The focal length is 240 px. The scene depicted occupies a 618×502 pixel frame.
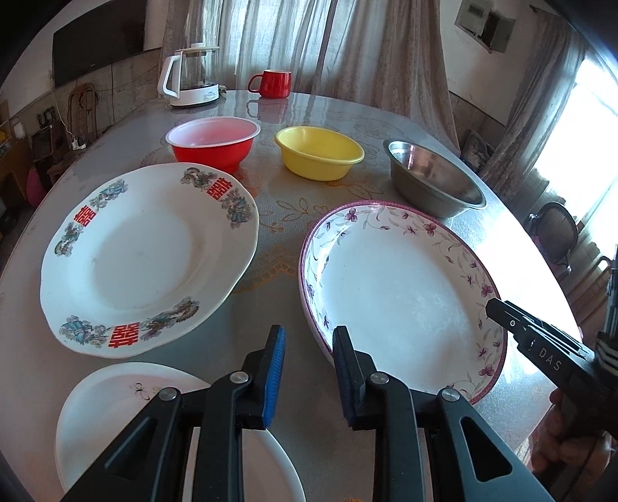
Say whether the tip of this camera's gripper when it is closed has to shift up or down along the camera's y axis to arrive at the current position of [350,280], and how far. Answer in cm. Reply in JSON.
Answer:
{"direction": "up", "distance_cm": 2.6}

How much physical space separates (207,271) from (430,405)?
0.15 meters

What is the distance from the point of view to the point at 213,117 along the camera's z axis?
0.859 feet

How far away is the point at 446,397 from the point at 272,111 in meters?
0.58

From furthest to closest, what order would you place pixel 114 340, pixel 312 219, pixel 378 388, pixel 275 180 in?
pixel 275 180
pixel 312 219
pixel 114 340
pixel 378 388

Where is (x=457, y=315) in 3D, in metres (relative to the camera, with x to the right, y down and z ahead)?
(0.142, 0.044, 0.190)

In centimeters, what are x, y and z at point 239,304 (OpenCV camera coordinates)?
(-4.9, 2.6, 16.6)

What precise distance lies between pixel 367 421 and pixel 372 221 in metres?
0.20

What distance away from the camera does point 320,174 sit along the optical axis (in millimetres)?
267

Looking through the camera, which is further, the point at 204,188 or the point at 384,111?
the point at 384,111

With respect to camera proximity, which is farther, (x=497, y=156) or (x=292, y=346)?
(x=497, y=156)

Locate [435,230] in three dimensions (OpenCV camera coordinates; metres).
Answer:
(0.138, -0.042, 0.227)

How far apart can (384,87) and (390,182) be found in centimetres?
157.9

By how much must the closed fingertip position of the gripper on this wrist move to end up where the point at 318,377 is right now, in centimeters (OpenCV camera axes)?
(0.7, 3.6, 1.4)

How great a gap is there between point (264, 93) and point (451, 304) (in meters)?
0.68

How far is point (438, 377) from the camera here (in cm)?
14.9

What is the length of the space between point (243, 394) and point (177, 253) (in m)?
0.14

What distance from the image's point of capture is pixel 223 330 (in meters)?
0.15

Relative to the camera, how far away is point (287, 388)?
136 mm

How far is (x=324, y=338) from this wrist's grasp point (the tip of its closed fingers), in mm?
12

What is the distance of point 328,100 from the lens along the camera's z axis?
2.064 feet

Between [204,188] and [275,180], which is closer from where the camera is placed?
[204,188]

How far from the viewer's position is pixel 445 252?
223mm

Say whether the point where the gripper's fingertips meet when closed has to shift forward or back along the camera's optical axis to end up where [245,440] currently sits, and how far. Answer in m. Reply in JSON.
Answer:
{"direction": "back", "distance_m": 0.036}

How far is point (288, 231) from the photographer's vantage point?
0.723 ft

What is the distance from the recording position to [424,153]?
1.037 feet

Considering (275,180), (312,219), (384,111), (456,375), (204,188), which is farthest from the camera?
(384,111)
